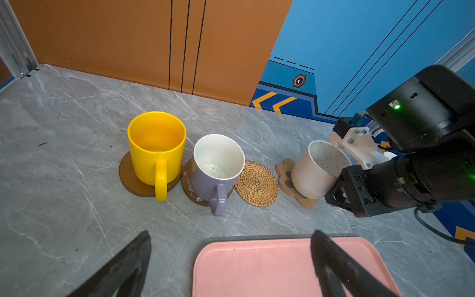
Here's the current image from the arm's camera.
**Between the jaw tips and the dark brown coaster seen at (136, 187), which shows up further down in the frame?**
The jaw tips

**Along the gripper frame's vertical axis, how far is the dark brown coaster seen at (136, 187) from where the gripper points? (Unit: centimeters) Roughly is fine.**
Down by 10 cm

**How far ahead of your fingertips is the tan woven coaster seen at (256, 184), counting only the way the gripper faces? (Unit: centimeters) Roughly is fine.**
Roughly 24 cm

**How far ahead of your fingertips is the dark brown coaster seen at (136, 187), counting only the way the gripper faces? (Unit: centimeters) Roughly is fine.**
Roughly 17 cm

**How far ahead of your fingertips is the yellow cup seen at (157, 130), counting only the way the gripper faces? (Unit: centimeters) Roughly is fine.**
Roughly 21 cm

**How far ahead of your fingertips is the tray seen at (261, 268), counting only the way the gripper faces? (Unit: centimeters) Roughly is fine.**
Roughly 10 cm

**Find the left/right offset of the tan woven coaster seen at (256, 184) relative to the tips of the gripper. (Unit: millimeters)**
Right by 59 mm

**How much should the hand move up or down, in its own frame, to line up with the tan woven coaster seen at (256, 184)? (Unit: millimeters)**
Down by 152 mm

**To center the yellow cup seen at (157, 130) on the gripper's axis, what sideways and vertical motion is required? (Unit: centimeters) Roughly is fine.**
Left by 13 cm, then down by 2 cm

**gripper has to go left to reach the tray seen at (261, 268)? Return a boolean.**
False

